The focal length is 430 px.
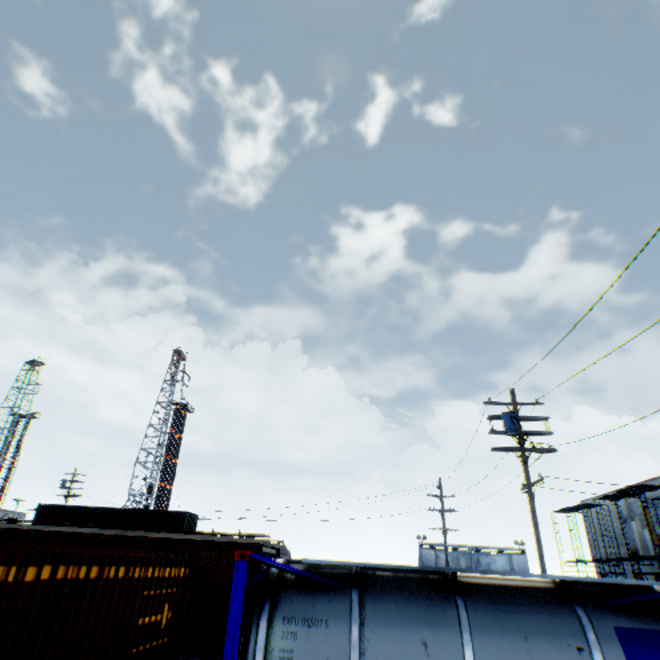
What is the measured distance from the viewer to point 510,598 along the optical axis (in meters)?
6.26

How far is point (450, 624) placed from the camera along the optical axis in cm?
594

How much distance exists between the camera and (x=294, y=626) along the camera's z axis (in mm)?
5954

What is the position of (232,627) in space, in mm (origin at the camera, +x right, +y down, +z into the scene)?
(-1423, 4325, 5891)

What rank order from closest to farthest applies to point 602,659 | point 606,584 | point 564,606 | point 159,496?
point 602,659 → point 564,606 → point 606,584 → point 159,496

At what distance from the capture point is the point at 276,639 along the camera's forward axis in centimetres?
585

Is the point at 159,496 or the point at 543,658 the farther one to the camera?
the point at 159,496

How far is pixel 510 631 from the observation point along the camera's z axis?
586 centimetres

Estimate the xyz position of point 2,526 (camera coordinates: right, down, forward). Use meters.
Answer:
(-13.54, 8.18, 16.41)

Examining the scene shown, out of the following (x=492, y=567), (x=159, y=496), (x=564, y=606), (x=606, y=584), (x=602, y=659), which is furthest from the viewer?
(x=159, y=496)

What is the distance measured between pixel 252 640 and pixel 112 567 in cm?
299

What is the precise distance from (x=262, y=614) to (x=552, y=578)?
13.9 feet

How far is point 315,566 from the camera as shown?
274 inches

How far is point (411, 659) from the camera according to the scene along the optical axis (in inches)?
223

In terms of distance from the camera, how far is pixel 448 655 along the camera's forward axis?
568 cm

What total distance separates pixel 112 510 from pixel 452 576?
32558mm

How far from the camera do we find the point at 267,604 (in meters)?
6.18

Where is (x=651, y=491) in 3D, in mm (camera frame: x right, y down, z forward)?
(21026, 10892, 29092)

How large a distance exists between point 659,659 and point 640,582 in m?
0.88

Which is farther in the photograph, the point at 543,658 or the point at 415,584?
the point at 415,584

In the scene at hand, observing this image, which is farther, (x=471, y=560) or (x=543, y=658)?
(x=471, y=560)

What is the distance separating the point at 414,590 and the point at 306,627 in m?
1.70

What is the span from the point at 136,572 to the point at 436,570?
18.6 feet
